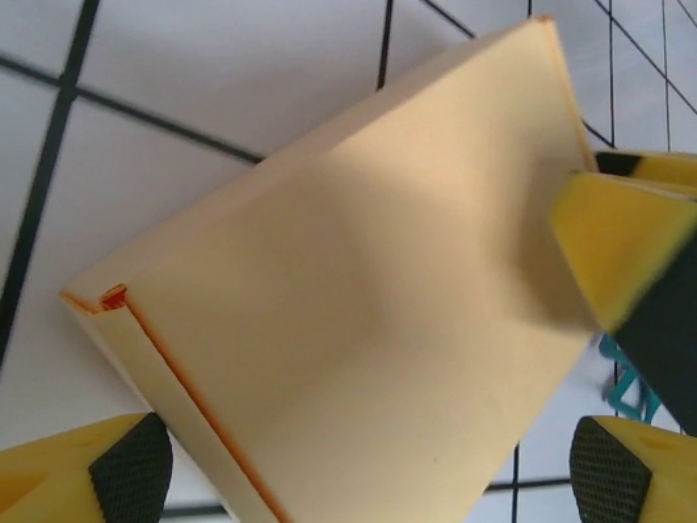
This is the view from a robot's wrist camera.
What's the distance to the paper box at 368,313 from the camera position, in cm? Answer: ~11.8 cm
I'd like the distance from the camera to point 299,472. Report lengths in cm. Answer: ~10.8 cm
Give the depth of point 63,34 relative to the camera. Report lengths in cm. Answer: ~12.9 cm
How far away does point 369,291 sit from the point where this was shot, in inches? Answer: ~4.6 in
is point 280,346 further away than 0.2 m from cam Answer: no
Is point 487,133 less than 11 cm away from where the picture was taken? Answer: no
